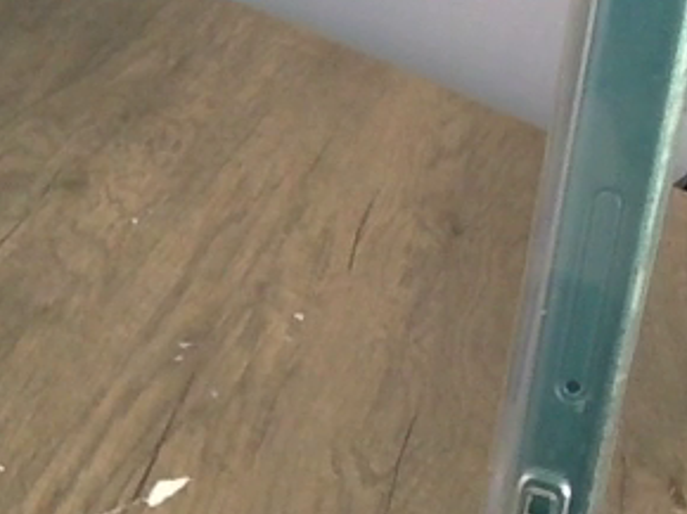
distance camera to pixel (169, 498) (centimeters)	39.1
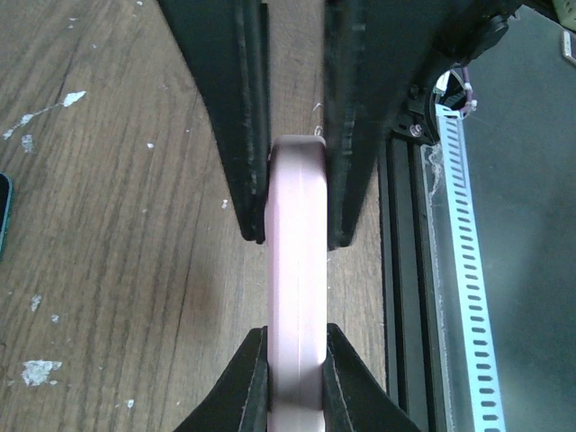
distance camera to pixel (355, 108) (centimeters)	6.2
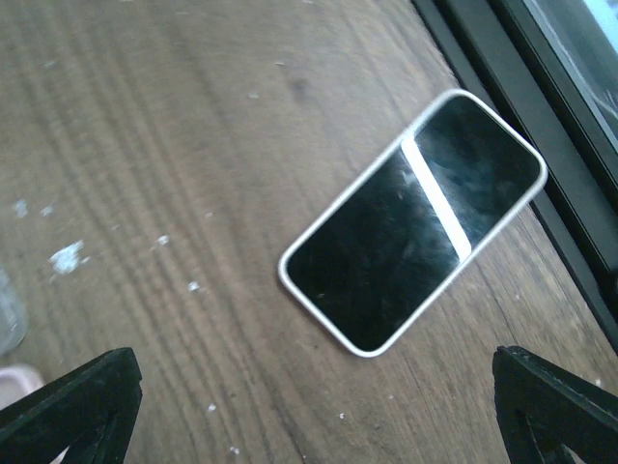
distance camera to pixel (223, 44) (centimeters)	23.3
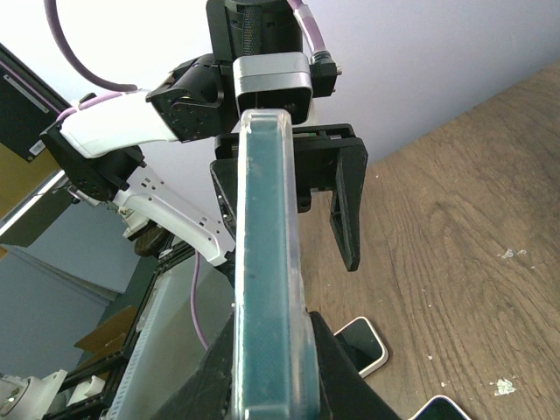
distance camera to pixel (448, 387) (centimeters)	37.0
